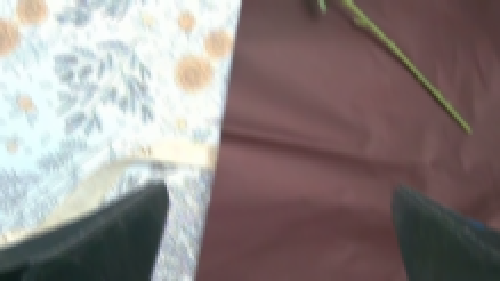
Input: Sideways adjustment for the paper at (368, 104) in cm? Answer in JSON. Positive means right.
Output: {"right_cm": 9.5}
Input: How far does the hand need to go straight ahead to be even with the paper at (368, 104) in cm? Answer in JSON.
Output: {"value_cm": 22.3}
